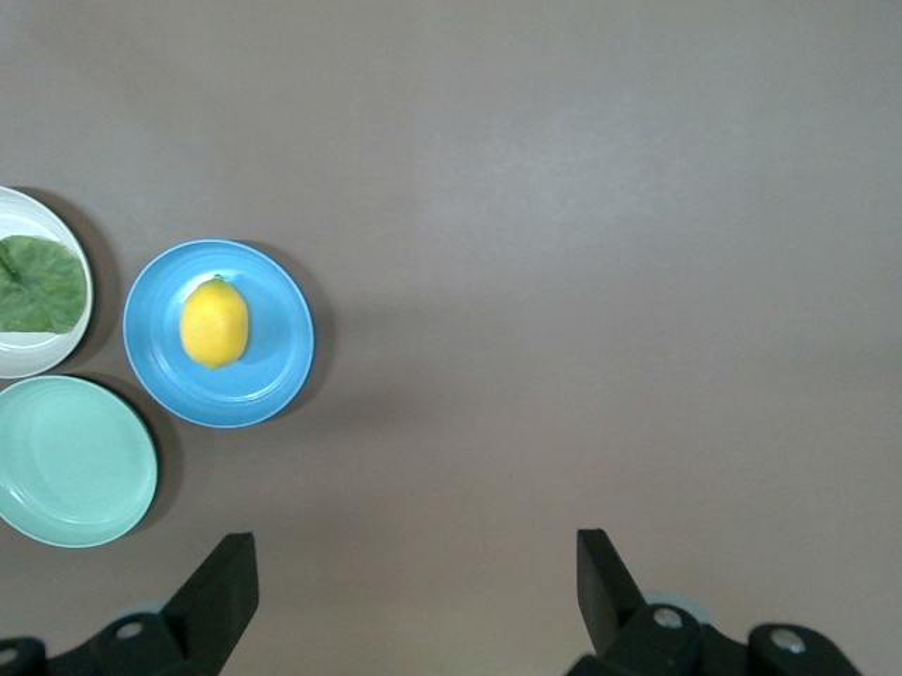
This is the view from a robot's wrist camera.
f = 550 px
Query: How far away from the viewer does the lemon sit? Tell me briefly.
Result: 51.9 centimeters or so.
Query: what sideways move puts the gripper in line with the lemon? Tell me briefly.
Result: 21.4 centimeters left to line up with the lemon.
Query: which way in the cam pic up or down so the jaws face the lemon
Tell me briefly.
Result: Up.
